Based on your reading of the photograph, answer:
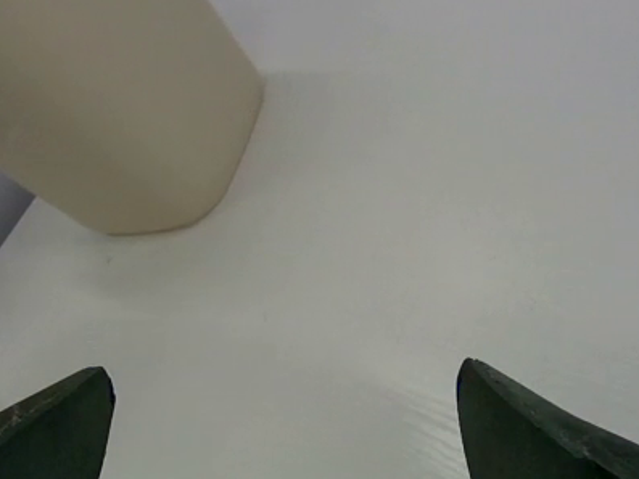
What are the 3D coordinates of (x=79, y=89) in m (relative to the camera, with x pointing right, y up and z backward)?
(-0.159, 0.099, -0.426)

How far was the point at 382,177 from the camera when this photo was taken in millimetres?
448

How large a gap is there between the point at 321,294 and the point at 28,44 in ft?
0.783

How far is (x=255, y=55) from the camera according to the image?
635mm

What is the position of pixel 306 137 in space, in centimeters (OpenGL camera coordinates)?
(-1.1, 8.0, -51.7)

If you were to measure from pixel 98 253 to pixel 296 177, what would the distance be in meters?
0.217

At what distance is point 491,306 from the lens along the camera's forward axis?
346mm

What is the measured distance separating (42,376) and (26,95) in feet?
0.803

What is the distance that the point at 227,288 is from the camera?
46.6cm

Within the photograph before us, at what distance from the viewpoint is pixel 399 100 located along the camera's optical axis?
0.483 m

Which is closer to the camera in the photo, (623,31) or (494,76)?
(623,31)

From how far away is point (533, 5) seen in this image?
0.465m

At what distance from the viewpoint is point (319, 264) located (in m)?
0.431

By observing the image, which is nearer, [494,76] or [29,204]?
[494,76]

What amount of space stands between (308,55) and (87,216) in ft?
0.785

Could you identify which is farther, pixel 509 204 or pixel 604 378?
pixel 509 204

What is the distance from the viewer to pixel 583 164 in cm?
36.7

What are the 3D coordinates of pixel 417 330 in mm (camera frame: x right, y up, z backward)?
(56, -52, -362)

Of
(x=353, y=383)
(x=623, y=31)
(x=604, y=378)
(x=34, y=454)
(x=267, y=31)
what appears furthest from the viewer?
(x=267, y=31)

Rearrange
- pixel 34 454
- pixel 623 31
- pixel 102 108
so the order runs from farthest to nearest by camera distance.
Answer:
pixel 102 108 → pixel 623 31 → pixel 34 454

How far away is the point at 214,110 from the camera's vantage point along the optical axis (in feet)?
1.719

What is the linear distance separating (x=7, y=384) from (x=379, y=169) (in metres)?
0.379
